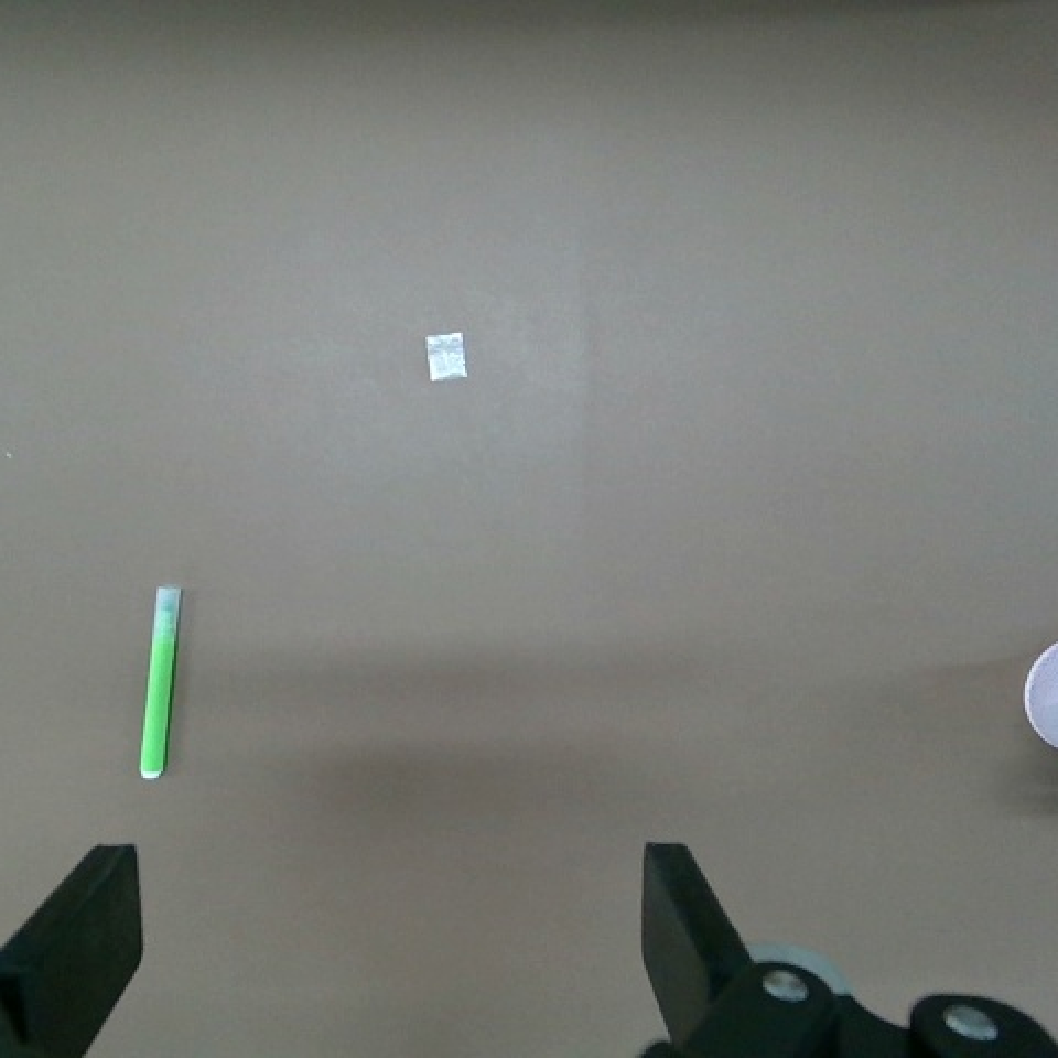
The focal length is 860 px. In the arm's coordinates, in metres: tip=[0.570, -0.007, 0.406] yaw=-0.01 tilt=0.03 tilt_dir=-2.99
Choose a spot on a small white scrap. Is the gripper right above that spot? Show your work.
Small white scrap: at (446, 353)
Going straight down, the gripper lands at: (452, 573)
Error right in the picture ≈ -0.001 m
Error up in the picture ≈ 0.147 m
Picture right, in the arm's axes = (cos(yaw), sin(yaw)) = (cos(-0.01), sin(-0.01)) = (1.000, -0.010)
Picture up, in the arm's axes = (-sin(yaw), cos(yaw)) = (0.010, 1.000)
Move = error right * picture right + error up * picture up = -0.001 * (1.000, -0.010) + 0.147 * (0.010, 1.000) = (0.000, 0.147) m
New position = tip + move = (0.570, -0.007) + (0.000, 0.147) = (0.570, 0.140) m
Distance to move = sqrt(0.000^2 + 0.147^2) = 0.147 m
Lined up (within 0.02 m)? 0.147 >= 0.02, so no
